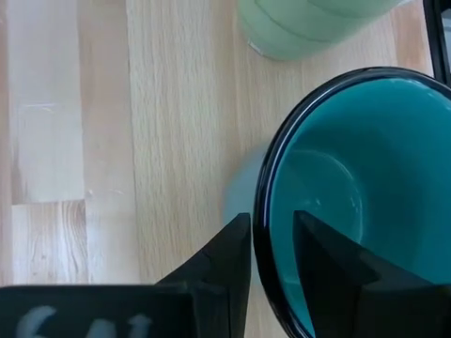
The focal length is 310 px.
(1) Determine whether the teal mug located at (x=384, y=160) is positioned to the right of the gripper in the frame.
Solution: Yes.
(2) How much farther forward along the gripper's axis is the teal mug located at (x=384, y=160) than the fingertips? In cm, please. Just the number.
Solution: 5.3
